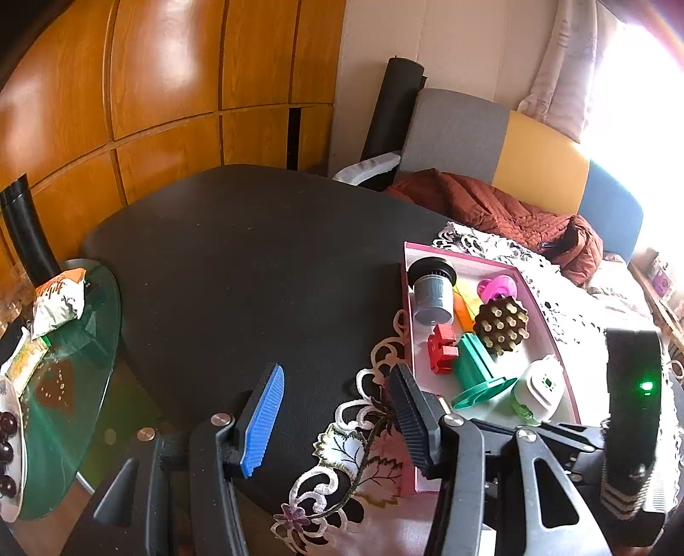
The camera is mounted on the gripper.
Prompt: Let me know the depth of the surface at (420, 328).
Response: 26.9 cm

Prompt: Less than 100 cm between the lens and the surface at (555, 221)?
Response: Yes

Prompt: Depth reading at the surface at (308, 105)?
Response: 101.3 cm

